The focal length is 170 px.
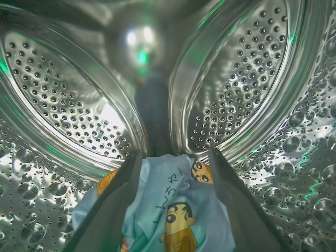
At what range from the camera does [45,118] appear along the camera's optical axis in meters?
0.252

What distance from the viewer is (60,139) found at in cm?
26.4

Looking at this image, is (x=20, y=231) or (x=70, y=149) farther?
(x=70, y=149)

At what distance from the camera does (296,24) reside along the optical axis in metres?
0.194

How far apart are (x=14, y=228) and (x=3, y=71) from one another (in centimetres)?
19.2

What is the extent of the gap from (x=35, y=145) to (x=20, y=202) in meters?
0.085

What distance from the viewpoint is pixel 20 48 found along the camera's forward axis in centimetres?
21.9

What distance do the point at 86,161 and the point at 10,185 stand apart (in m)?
0.098

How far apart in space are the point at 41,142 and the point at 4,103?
0.221 feet

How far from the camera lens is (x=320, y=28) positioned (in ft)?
0.595

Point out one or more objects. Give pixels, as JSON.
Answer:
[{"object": "clothes", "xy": [171, 199]}]

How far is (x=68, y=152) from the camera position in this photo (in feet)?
0.870

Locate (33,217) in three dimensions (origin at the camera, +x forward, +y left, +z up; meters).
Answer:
(0.181, 0.148, -0.101)

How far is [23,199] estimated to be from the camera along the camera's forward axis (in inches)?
7.42

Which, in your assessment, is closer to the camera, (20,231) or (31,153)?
(20,231)

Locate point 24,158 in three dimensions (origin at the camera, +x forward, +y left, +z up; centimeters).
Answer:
(22.0, 18.7, -4.2)

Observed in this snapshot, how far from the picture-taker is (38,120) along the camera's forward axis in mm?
249
